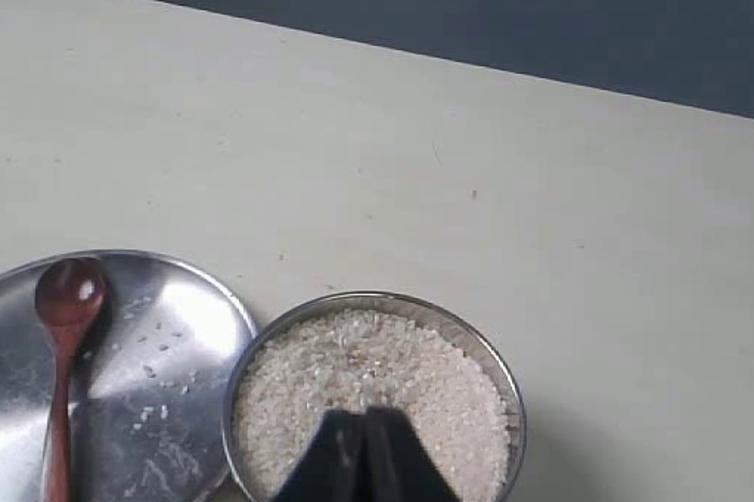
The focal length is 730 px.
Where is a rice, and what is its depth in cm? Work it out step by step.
Position in the image: (353, 359)
Opposite edges: (237, 398), (504, 418)
Span in pixels = sqrt((504 - 237)**2 + (418 - 398)**2) = 268 px
Real span ~ 12.6 cm
Distance from the camera = focal length * real span / span in pixels = 730 * 12.6 / 268 = 34.3 cm
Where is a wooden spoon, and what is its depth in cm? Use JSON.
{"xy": [71, 288], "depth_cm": 43.6}
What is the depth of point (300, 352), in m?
0.360
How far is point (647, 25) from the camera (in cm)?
84.6
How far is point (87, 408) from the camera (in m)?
0.397
